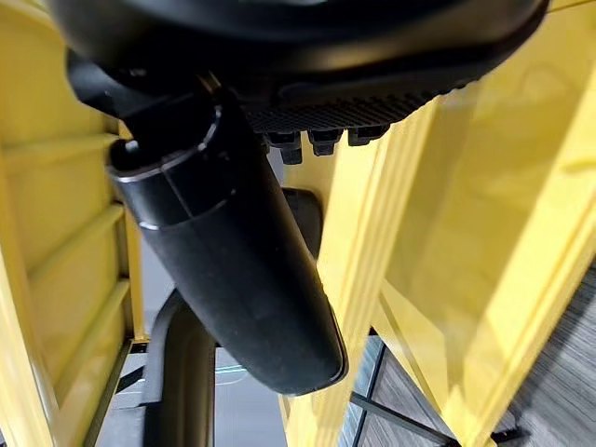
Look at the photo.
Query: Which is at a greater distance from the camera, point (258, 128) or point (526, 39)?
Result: Probably point (258, 128).
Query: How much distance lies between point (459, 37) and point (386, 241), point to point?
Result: I get 8.7 inches.
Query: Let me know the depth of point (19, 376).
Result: 9.4 inches.
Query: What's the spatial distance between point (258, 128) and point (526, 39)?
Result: Approximately 2.7 inches.
